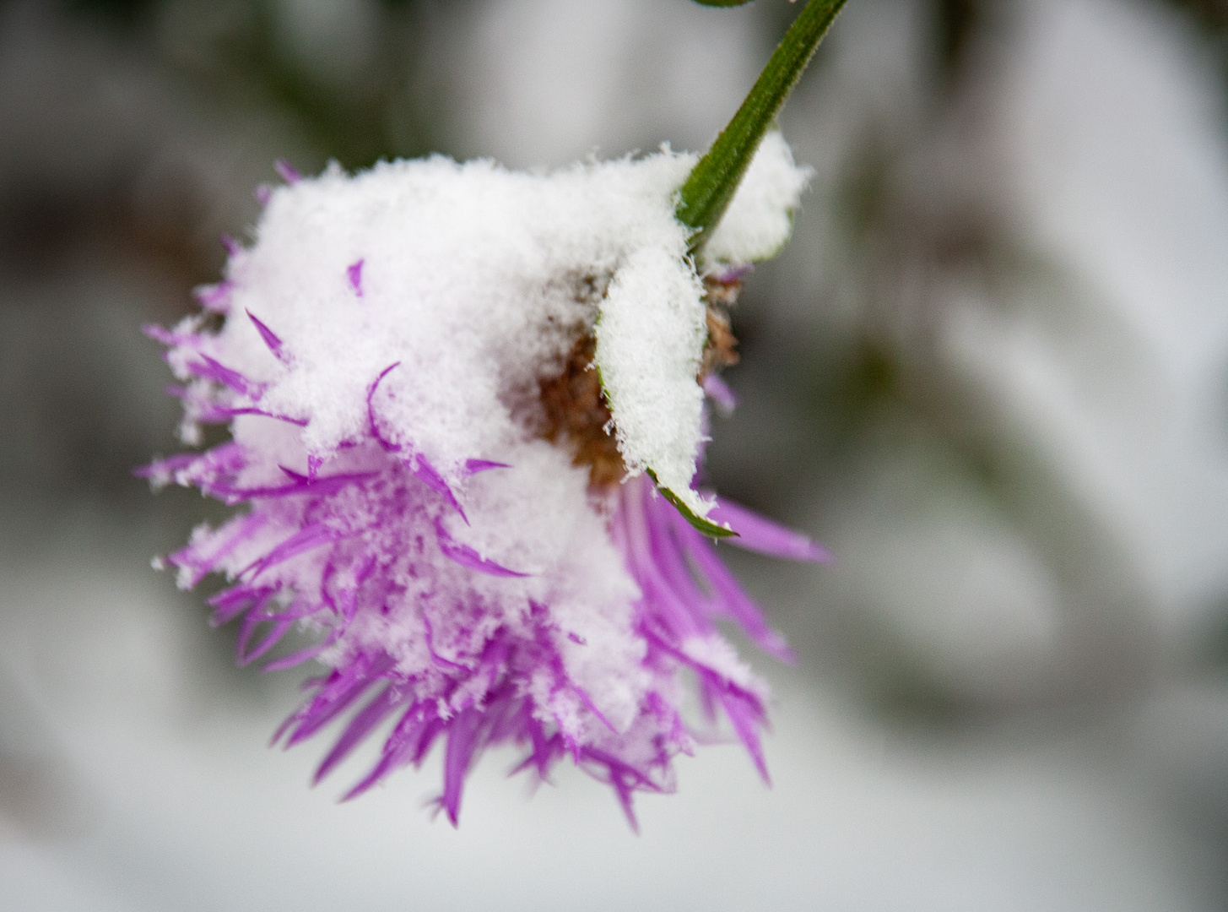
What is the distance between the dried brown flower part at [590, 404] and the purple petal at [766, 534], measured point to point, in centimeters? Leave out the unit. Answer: 2.1
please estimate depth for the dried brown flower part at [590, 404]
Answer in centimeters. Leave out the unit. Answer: 5.9
